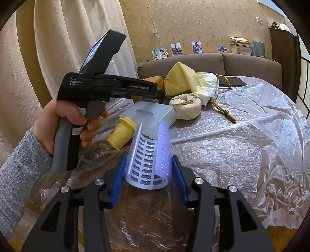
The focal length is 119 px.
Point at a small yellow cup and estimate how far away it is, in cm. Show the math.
Pixel: (123, 136)
Opposite edges: (113, 147), (131, 119)
Size in the image = sqrt((131 - 113)^2 + (147 - 119)^2) = 33 px
Actual size: about 4.7 cm
Distance from the camera = focal length * actual size / size in the image = 119 * 4.7 / 33 = 16.9 cm
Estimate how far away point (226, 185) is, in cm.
8.7
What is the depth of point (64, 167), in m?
0.127
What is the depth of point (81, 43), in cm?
48.0
